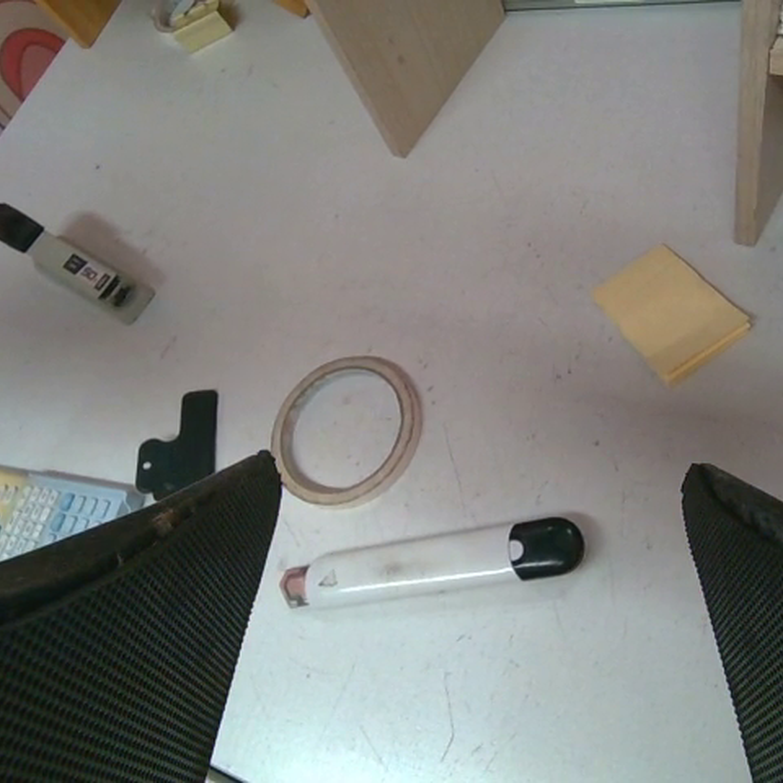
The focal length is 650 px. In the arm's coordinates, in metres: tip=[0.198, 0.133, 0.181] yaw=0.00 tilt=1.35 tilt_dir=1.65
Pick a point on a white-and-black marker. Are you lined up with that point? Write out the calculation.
White-and-black marker: at (542, 547)
Spot straight below the gripper: (600, 599)
Offset right in the picture ≈ -0.023 m
Offset up in the picture ≈ 0.022 m
Picture right, in the arm's axes = (cos(yaw), sin(yaw)) = (cos(0.00), sin(0.00)) = (1.000, 0.000)
Picture up, in the arm's axes = (-sin(yaw), cos(yaw)) = (0.000, 1.000)
Move = offset right × picture right + offset up × picture up = -0.023 × (1.000, 0.000) + 0.022 × (0.000, 1.000) = (-0.023, 0.022) m
Goal = tip + move = (0.198, 0.133) + (-0.023, 0.022) = (0.175, 0.155) m
Distance to move = √((-0.023)² + 0.022²) = 0.032 m
Lined up (within 0.02 m)? 0.032 ≥ 0.02, so no
